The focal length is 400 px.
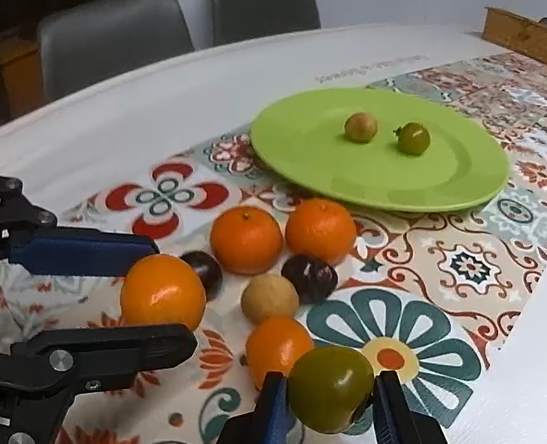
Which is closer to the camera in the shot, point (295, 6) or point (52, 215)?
point (52, 215)

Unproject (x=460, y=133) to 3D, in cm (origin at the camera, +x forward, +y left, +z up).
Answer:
(34.1, -17.2, 8.9)

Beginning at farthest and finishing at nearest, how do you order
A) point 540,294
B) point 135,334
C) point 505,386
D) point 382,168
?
point 382,168 > point 540,294 > point 505,386 > point 135,334

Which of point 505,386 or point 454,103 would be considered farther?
point 454,103

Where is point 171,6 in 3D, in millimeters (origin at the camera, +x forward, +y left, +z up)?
(882, 271, 546)

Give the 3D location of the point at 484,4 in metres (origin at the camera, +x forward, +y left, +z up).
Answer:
(1.569, -0.978, 1.128)

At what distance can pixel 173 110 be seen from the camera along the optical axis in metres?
0.425

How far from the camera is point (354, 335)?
0.190 m

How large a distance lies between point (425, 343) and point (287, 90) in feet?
1.170

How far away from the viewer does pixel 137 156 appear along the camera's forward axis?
0.343m

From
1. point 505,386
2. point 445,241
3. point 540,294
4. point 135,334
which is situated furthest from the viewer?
point 445,241

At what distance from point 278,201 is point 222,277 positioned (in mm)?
88

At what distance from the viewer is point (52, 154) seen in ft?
1.202

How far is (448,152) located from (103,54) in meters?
0.826

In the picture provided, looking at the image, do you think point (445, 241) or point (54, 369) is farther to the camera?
point (445, 241)

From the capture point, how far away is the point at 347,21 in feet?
4.816

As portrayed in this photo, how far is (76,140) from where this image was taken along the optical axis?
38.6 cm

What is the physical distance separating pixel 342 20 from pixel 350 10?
0.204 ft

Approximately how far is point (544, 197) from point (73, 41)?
95.7 centimetres

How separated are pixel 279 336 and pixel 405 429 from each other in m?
0.083

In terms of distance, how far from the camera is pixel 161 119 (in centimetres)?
40.6

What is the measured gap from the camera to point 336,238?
0.211m

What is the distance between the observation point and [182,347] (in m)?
0.123
